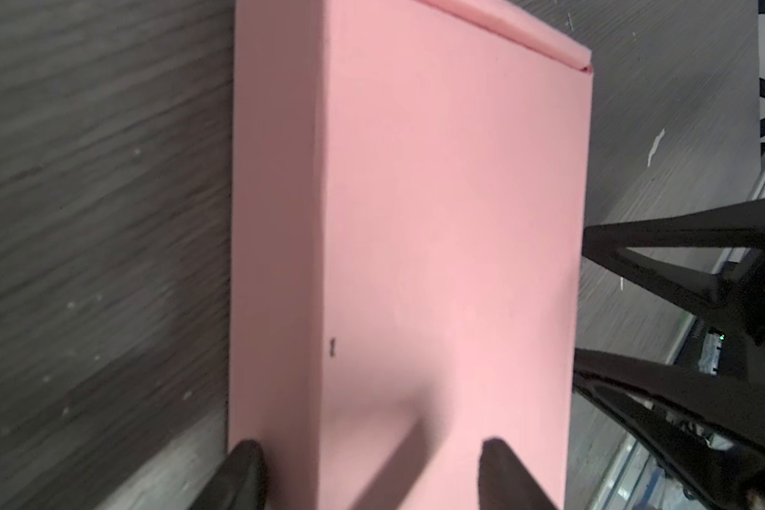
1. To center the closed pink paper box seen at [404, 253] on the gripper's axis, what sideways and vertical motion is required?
Move 1 cm to the right and 4 cm up.
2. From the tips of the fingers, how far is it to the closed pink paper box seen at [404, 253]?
Around 5 cm, I'd say.
